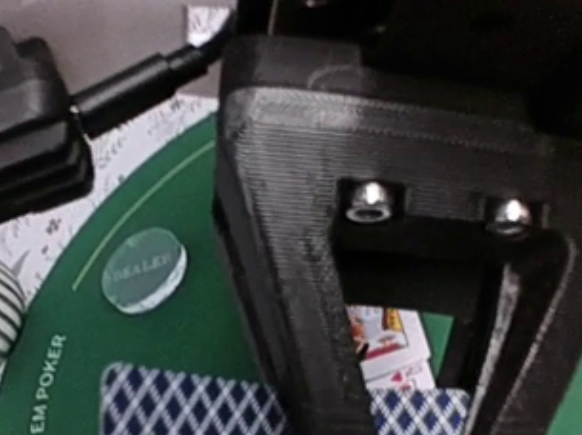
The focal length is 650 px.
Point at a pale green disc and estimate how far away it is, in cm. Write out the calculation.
Location: (145, 269)
Edge pixels: (111, 303), (177, 237)
Span in the image = √((177 - 111)² + (303 - 237)²) = 93 px
Physical span ≈ 6.1 cm
Depth = focal length × physical span / span in the image = 650 × 6.1 / 93 = 42.6 cm
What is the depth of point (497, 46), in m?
0.077
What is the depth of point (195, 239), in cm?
42.0
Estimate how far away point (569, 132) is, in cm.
8.5
